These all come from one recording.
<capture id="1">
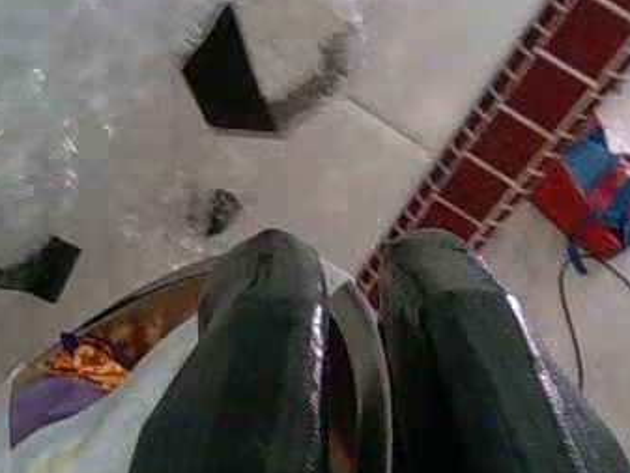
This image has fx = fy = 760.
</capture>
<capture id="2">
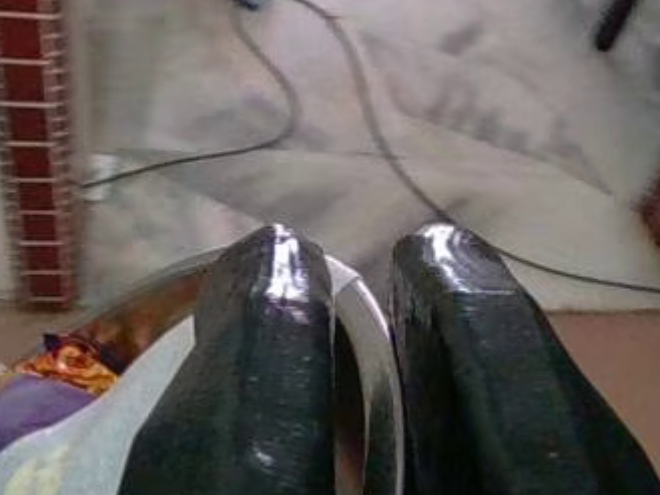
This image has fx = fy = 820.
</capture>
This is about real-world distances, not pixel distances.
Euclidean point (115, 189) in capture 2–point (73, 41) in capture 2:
14.1 inches
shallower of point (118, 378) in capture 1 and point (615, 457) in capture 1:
point (615, 457) in capture 1
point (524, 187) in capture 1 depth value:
22.8 inches
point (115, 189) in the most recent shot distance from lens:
43.3 inches
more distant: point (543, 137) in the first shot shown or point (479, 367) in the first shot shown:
point (543, 137) in the first shot shown
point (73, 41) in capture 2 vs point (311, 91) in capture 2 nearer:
point (73, 41) in capture 2
